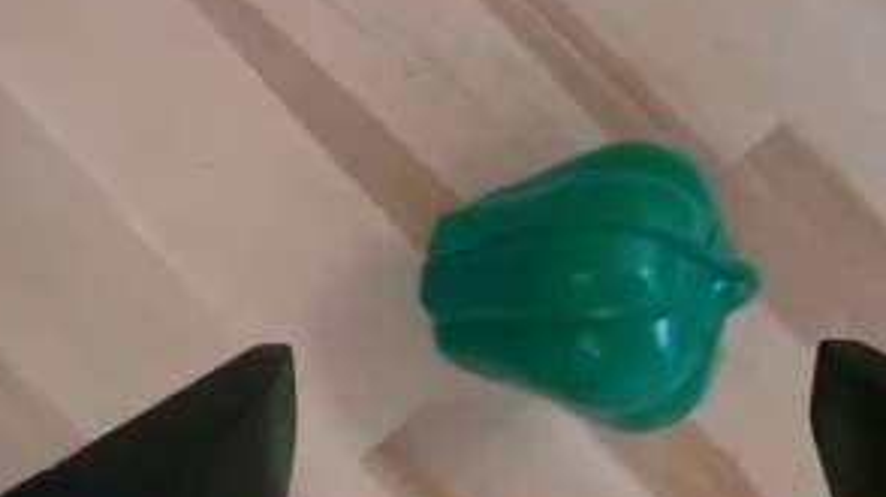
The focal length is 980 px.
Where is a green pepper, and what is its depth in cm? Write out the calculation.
Position in the image: (586, 275)
Edges: (454, 214), (720, 319)
Span in pixels = sqrt((720 - 454)^2 + (319 - 214)^2) = 286 px
True span ≈ 4.9 cm
Depth = focal length * true span / span in pixels = 980 * 4.9 / 286 = 16.8 cm
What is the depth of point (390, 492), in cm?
21.3
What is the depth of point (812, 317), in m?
0.191
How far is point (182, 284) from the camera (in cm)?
21.2
